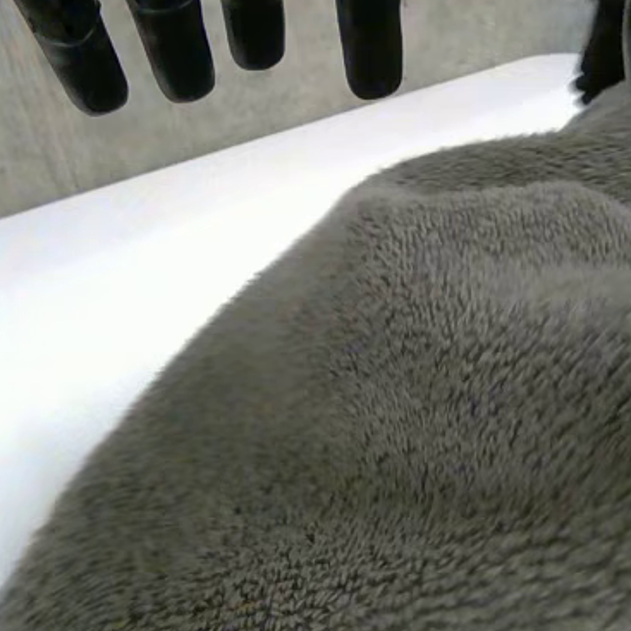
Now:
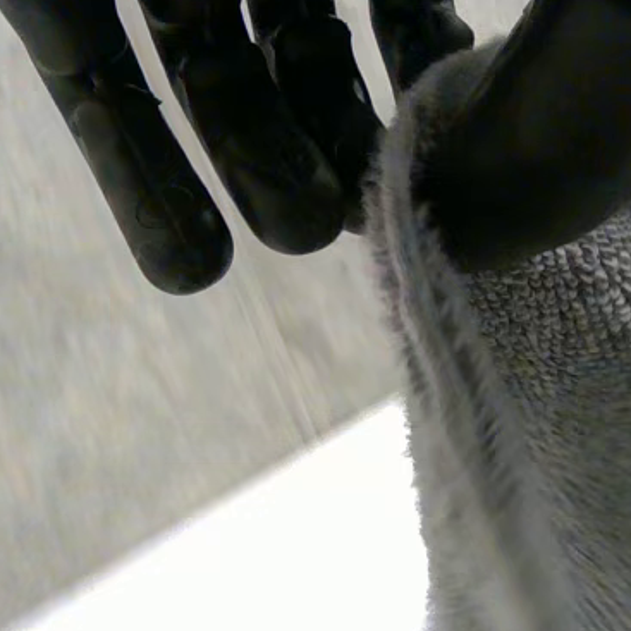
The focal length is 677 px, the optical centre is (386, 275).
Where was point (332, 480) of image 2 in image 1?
[70, 227]
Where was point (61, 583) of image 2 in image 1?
out of view
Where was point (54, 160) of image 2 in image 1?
out of view
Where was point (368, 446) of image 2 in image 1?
[123, 201]
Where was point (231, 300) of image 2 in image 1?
out of view
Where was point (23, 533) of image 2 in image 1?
out of view
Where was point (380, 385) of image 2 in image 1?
[158, 145]
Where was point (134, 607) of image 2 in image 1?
out of view
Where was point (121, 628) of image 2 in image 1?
out of view
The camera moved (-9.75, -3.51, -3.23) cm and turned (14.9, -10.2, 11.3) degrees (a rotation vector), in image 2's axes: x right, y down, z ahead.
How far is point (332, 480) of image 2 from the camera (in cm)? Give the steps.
In image 1: (70, 227)
Lens distortion: small
With the camera's turn undone = (70, 227) rotated by (-14.9, 10.2, -11.3) degrees = (215, 451)
Shift in x = 215 - 332 = -117 px
Pixels from centre = 215 - 386 = -171 px
Depth = (focal length * move right - pixels from centre * move ahead) / shift = (677 * (-9.75) - (-171) * (-3.23)) / (-117) = (-6600.75 - 552.33) / (-117) = -7153.08 / (-117) = 61.1 cm
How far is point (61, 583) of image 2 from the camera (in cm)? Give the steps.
In image 1: out of view, so can't triangulate
Depth by eye: about 55.3 cm
